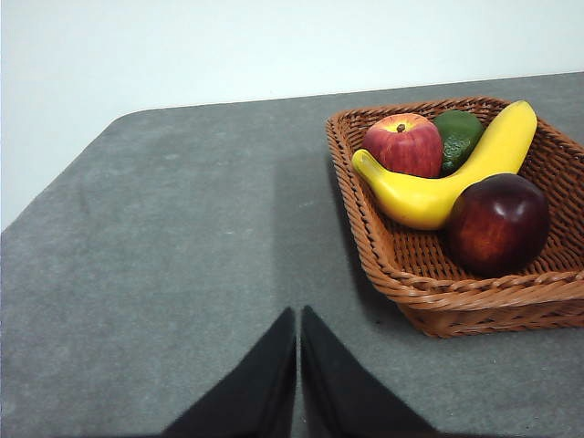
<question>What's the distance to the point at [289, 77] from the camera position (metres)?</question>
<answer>The point at [289, 77] sits about 0.695m away.</answer>
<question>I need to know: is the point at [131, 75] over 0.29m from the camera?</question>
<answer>yes</answer>
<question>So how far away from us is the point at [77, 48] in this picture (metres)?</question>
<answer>0.650m.</answer>
